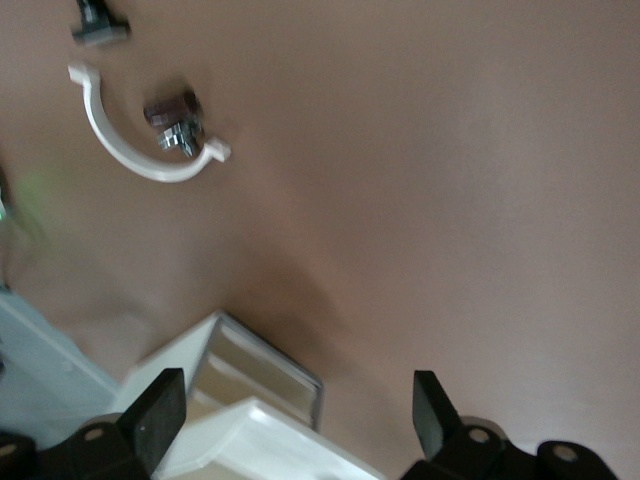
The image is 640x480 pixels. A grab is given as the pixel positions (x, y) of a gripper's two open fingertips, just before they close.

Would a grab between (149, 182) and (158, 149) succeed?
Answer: Yes

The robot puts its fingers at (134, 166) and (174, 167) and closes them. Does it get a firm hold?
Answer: No

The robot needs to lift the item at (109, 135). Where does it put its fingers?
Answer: [[134, 175], [148, 146]]

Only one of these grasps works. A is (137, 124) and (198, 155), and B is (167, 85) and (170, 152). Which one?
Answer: B

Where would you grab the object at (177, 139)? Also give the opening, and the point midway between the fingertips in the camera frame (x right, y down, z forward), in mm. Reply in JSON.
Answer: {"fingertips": [[177, 85], [182, 154]], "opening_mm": 90, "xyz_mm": [-177, -151, 476]}

